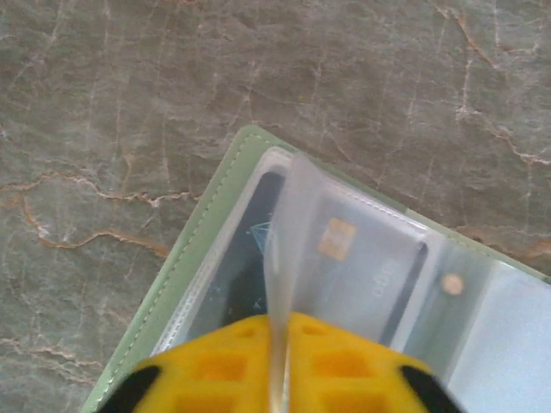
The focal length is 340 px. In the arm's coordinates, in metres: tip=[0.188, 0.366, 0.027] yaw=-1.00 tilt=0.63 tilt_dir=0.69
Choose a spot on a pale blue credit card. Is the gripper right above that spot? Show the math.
Pale blue credit card: pixel (370, 259)
Spot straight below the gripper: (283, 322)
Offset right in the image: about 0.027 m
Offset up in the image: about 0.020 m
Image right, in the arm's axes = (cos(yaw), sin(yaw)) = (cos(-1.00), sin(-1.00)) = (0.540, -0.841)
Image up, in the arm's axes = (-sin(yaw), cos(yaw)) = (0.841, 0.540)
Move = offset right * image right + offset up * image up = 0.027 * (0.540, -0.841) + 0.020 * (0.841, 0.540) = (0.031, -0.012) m
New position = tip + move = (0.188, 0.366) + (0.031, -0.012) = (0.219, 0.354) m
Distance to move = sqrt(0.031^2 + (-0.012)^2) = 0.033 m
Lined up (within 0.02 m)? 0.033 >= 0.02, so no
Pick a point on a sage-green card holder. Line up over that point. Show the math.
Sage-green card holder: pixel (208, 225)
Spot straight below the gripper: (283, 322)
Offset right in the image: about -0.024 m
Offset up in the image: about 0.031 m
Image right, in the arm's axes = (cos(yaw), sin(yaw)) = (cos(-1.00), sin(-1.00)) = (0.540, -0.841)
Image up, in the arm's axes = (-sin(yaw), cos(yaw)) = (0.841, 0.540)
Move = offset right * image right + offset up * image up = -0.024 * (0.540, -0.841) + 0.031 * (0.841, 0.540) = (0.013, 0.037) m
New position = tip + move = (0.188, 0.366) + (0.013, 0.037) = (0.201, 0.403) m
Distance to move = sqrt(0.013^2 + 0.037^2) = 0.039 m
Lined up before moving (within 0.02 m)? 0.039 >= 0.02, so no
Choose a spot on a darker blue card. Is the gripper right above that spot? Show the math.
Darker blue card: pixel (250, 268)
Spot straight below the gripper: (283, 322)
Offset right in the image: about -0.010 m
Offset up in the image: about 0.017 m
Image right, in the arm's axes = (cos(yaw), sin(yaw)) = (cos(-1.00), sin(-1.00)) = (0.540, -0.841)
Image up, in the arm's axes = (-sin(yaw), cos(yaw)) = (0.841, 0.540)
Move = offset right * image right + offset up * image up = -0.010 * (0.540, -0.841) + 0.017 * (0.841, 0.540) = (0.009, 0.018) m
New position = tip + move = (0.188, 0.366) + (0.009, 0.018) = (0.197, 0.384) m
Distance to move = sqrt(0.009^2 + 0.018^2) = 0.02012 m
Lined up (within 0.02 m)? 0.02012 >= 0.02, so no
